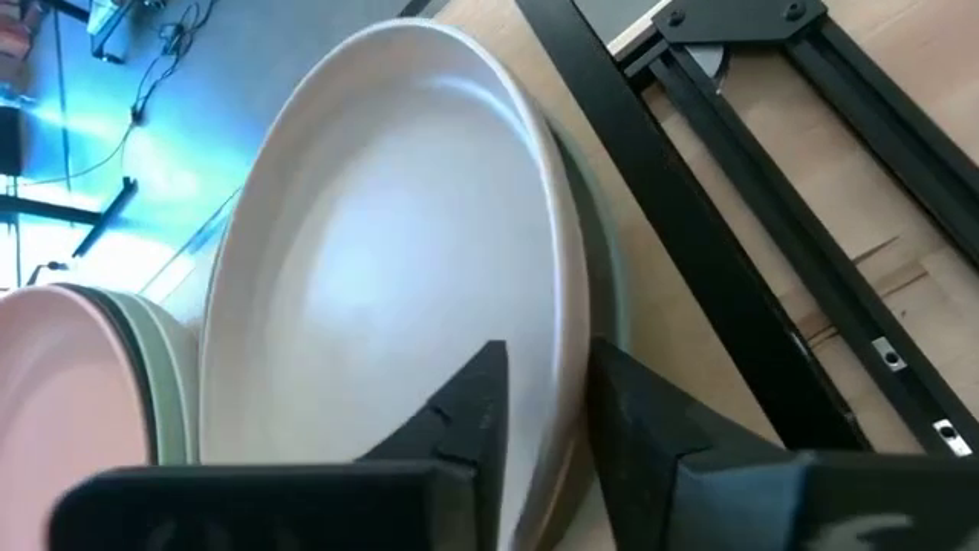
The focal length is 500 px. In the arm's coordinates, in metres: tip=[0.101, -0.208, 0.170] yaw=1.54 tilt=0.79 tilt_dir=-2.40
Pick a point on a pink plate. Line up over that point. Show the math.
Pink plate: at (72, 421)
Where the gripper would land: (722, 363)
Offset right in the image ~ -0.264 m
Offset up in the image ~ -0.029 m
Image right, in the arm's axes = (cos(yaw), sin(yaw)) = (cos(1.54), sin(1.54)) = (0.031, 1.000)
Image up, in the arm's axes = (-sin(yaw), cos(yaw)) = (-1.000, 0.031)
Move = offset right * image right + offset up * image up = -0.264 * (0.031, 1.000) + (-0.029) * (-1.000, 0.031) = (0.021, -0.265) m
New position = tip + move = (0.101, -0.208) + (0.021, -0.265) = (0.122, -0.473) m
Length of the move = sqrt(0.021**2 + (-0.265)**2) = 0.266 m
Lined up before moving (within 0.02 m)? 0.266 >= 0.02, so no
